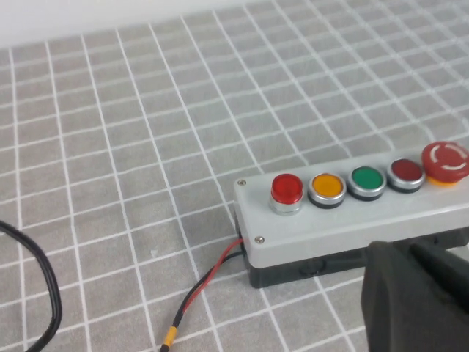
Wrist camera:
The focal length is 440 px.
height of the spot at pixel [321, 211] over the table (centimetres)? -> Around 6.5 cm.
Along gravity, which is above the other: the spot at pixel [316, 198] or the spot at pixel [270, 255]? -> The spot at pixel [316, 198].
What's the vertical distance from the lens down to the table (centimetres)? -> Around 34.7 cm.
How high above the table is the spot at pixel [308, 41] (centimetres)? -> Around 0.0 cm.
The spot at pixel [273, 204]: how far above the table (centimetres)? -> Around 7.4 cm.
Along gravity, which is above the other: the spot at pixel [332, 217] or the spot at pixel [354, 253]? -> The spot at pixel [332, 217].
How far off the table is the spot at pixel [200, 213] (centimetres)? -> Around 0.0 cm.
